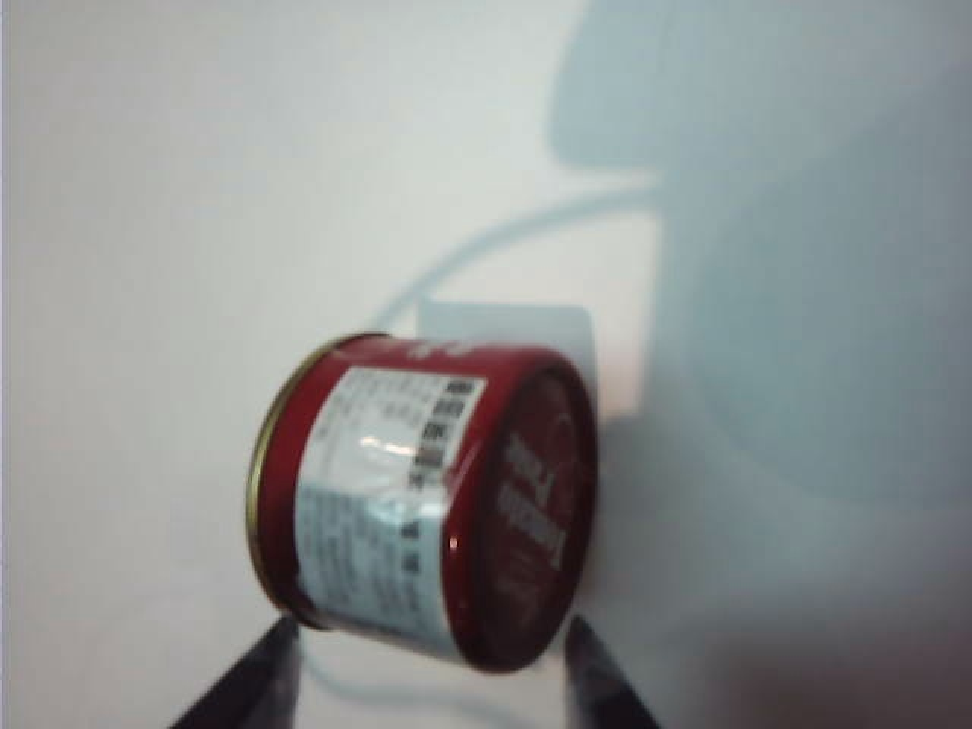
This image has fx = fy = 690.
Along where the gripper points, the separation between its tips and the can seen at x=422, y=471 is 0.8 cm.
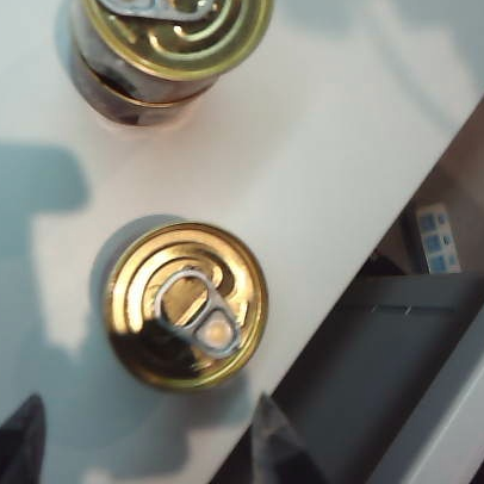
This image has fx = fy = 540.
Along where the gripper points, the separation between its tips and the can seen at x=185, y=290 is 7.5 cm.
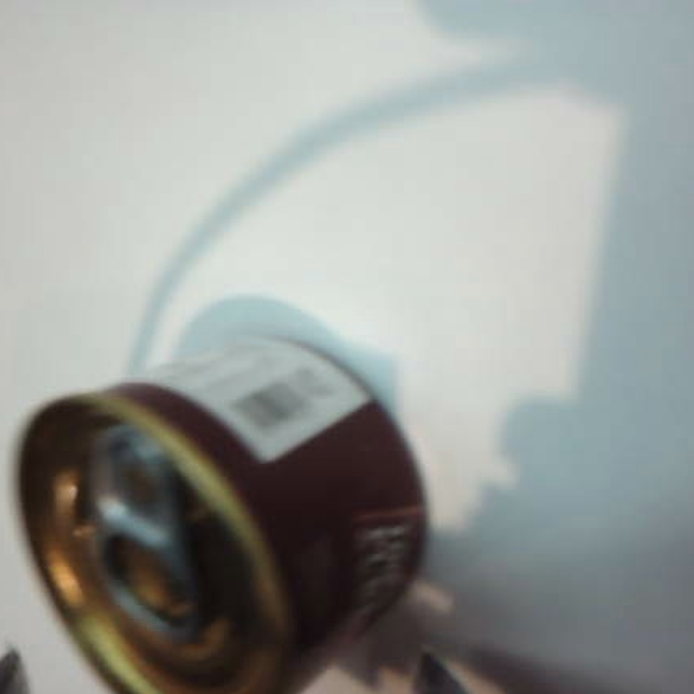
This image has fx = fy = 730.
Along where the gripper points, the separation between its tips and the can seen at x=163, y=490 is 1.4 cm.
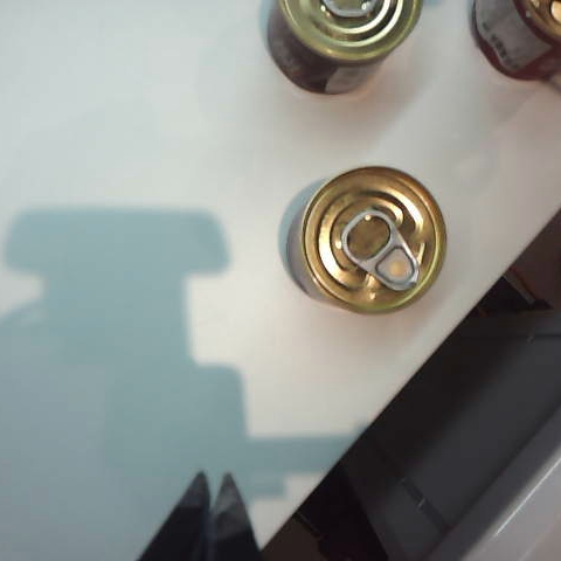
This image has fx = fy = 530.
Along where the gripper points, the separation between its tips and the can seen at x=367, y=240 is 11.3 cm.
